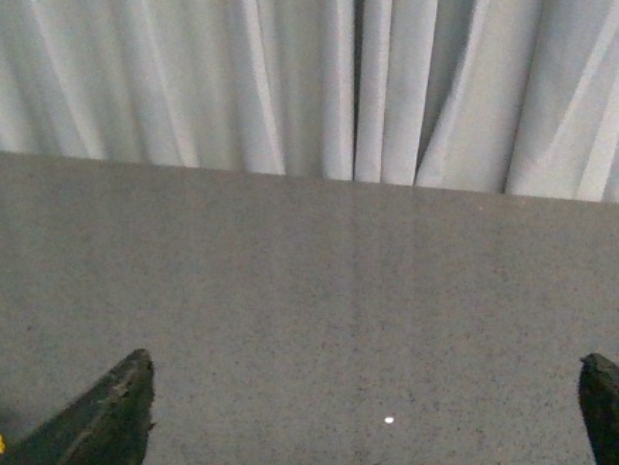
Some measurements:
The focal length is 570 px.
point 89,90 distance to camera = 739 millimeters
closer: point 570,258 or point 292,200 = point 570,258
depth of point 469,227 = 577 millimeters
